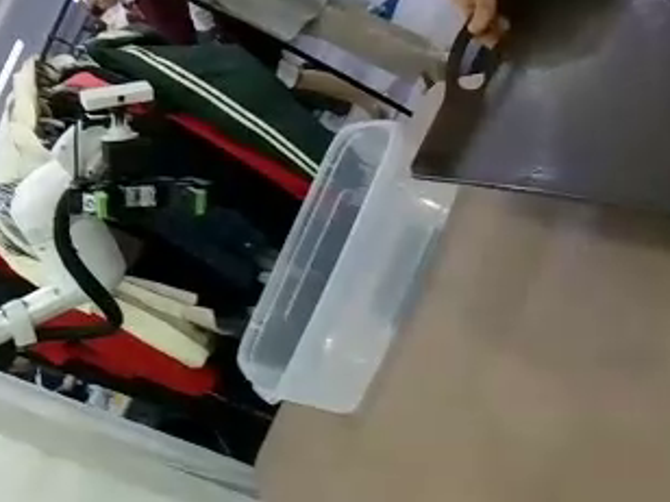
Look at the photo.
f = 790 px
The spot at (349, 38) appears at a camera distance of 3.37 m.
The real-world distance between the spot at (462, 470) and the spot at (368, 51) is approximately 2.96 m.
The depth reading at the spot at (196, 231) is 1.97 m.
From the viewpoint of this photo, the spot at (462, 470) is 0.63 m away.
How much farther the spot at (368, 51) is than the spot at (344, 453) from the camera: 2.56 m.
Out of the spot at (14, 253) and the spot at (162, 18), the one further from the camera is the spot at (162, 18).
